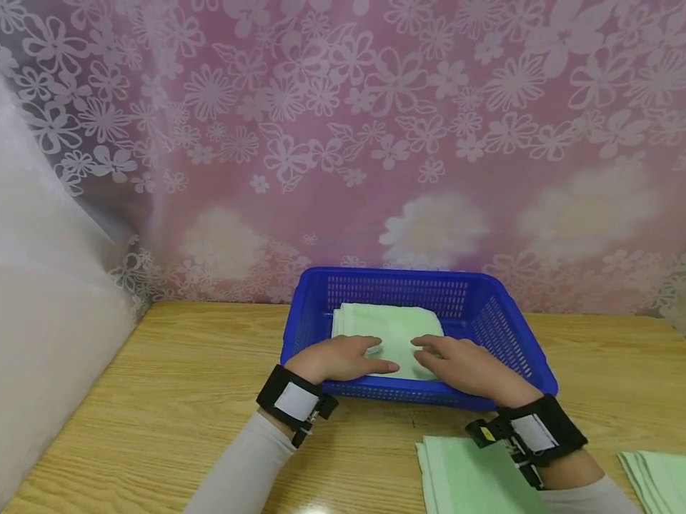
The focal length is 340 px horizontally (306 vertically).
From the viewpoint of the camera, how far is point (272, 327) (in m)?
0.661

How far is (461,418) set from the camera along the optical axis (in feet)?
1.700

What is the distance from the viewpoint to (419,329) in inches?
23.80

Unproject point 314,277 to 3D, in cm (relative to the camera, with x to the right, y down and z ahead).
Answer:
(-5.4, 4.3, 64.0)

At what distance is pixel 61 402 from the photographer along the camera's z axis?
443 mm

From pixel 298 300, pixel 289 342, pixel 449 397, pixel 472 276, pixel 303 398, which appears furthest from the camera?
pixel 472 276

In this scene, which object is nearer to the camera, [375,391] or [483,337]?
[375,391]

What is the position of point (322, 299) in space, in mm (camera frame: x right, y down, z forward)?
(-40, 94, 682)

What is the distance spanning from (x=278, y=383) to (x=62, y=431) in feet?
1.246

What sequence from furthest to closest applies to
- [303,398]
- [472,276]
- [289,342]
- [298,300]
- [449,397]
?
1. [472,276]
2. [298,300]
3. [289,342]
4. [449,397]
5. [303,398]

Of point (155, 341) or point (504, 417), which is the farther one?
point (155, 341)

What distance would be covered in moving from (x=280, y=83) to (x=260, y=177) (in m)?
0.150

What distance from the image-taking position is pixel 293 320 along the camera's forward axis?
54.6cm

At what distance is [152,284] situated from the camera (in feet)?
2.218

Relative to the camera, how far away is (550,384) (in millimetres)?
460

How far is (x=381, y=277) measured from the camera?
65.2 centimetres

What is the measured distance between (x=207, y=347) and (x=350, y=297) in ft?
0.955

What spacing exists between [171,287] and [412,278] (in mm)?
498

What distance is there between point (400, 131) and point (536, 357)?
1.261 feet

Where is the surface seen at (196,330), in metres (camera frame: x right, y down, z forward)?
(-0.290, 0.162, 0.648)

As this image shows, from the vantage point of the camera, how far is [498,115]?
48.9cm

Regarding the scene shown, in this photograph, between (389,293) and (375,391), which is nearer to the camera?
(375,391)

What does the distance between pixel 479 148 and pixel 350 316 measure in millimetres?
358
